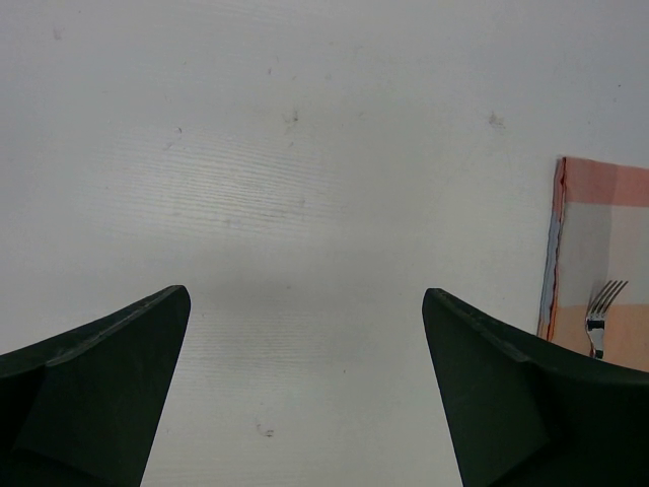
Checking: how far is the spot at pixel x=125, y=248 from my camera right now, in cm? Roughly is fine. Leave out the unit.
31
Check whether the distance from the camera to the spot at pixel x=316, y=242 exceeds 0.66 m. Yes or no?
No
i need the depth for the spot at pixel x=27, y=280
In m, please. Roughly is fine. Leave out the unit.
0.30
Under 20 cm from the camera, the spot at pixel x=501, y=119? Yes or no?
No
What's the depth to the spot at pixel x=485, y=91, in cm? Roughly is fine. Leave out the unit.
37
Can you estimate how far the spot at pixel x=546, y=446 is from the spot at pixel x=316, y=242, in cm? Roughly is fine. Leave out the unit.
28
